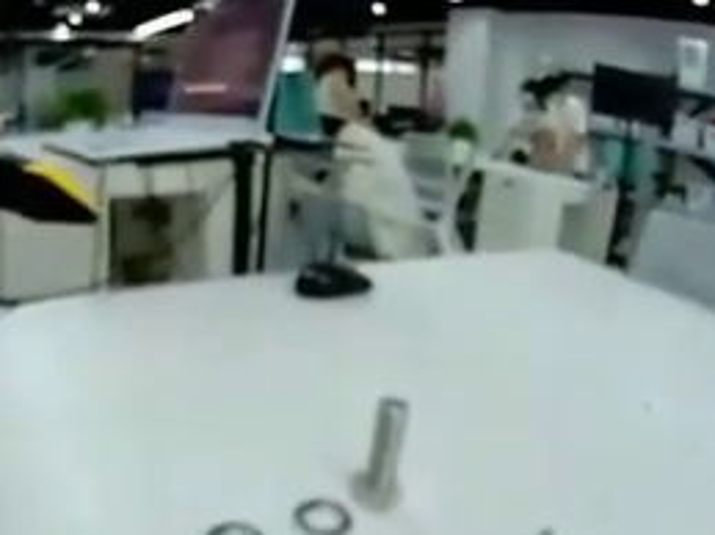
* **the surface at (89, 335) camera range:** 20.5 inches.
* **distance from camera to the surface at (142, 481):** 12.8 inches.
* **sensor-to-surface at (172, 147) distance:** 28.0 inches.
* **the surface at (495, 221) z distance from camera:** 122.3 inches.
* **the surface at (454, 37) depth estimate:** 184.0 inches.
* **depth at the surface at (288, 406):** 17.6 inches.
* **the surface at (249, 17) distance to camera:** 33.8 inches.
